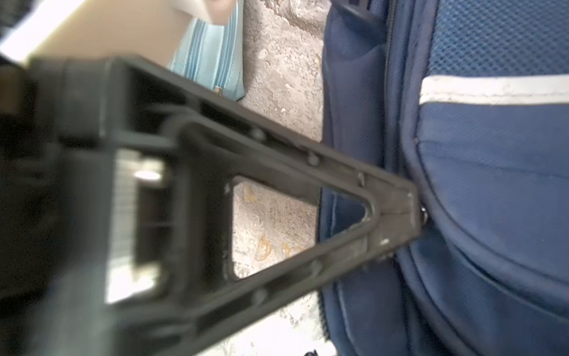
**depth from camera for the surface at (334, 246)
(Unit: cm) A rough figure will do. Reply in plain English.**
Close to 8 centimetres.

**Which is closest to the camera between the surface at (539, 166) and the surface at (243, 250)? Reply in plain English.**
The surface at (539, 166) is closer to the camera.

**Let me know the depth of the surface at (309, 149). (Unit: cm) A rough figure will do. Reply in plain English.**
Close to 9 centimetres.

**If you stretched a string from the surface at (501, 204) straight to the surface at (565, 45), how long would it be? (Unit: cm) A rough figure will do. Reply in plain English.**
About 5 centimetres, straight-line.

**If you measured from the camera, would the surface at (440, 6) or the surface at (565, 45) be closer? Reply in plain English.**
Should be the surface at (565, 45).

**how about the surface at (501, 204), is it farther than 4.8 centimetres from the camera**
yes

**I'd like to know the distance between the surface at (243, 250) and the surface at (309, 149). (Unit: cm) A rough figure will do. Reply in plain English.**
They're about 14 centimetres apart.

